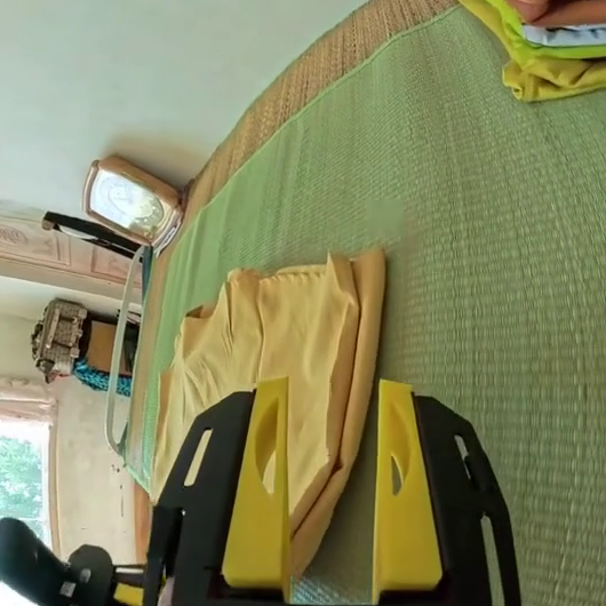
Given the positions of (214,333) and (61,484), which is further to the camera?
(61,484)

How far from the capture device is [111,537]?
7.676ft

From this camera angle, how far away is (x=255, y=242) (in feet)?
1.705

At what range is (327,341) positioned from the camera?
26.0 cm

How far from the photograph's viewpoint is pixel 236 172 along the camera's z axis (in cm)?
72.1

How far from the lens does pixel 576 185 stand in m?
0.162

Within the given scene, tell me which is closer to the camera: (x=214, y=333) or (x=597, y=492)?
(x=597, y=492)

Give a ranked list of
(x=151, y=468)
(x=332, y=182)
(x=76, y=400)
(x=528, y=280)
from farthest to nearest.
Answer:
(x=76, y=400), (x=151, y=468), (x=332, y=182), (x=528, y=280)

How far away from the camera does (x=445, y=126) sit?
26.8cm

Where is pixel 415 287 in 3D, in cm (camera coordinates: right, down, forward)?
(8.4, -1.4, 23.7)

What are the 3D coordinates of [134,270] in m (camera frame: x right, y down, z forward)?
(-0.724, -0.171, 1.323)

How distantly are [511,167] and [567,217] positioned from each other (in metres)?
0.064

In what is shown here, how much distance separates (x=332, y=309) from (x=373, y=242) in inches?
3.11

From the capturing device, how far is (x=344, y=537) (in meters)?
0.199

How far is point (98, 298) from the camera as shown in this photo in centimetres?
211.8

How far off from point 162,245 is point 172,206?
0.200 m

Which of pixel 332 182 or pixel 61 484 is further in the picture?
pixel 61 484

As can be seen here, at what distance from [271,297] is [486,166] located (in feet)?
0.861

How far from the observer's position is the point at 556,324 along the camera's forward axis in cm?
15.0

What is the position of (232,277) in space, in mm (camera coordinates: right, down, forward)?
(-92, -36, 428)

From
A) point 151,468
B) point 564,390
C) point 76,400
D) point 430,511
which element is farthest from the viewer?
point 76,400

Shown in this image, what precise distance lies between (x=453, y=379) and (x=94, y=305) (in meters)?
2.653

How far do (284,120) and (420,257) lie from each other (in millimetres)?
490
